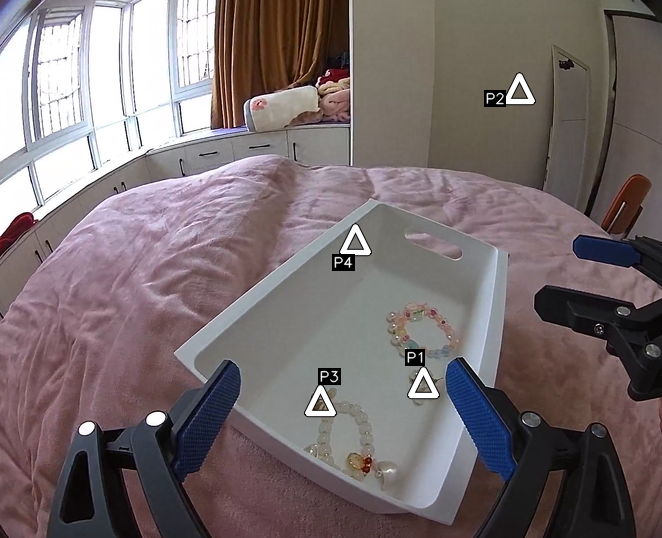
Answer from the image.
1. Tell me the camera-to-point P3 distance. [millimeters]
232mm
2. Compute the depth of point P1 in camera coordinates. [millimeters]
248mm
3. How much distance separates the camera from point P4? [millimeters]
306mm
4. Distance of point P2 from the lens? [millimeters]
1009mm
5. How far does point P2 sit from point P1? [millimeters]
1656mm
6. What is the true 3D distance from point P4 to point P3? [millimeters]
173mm
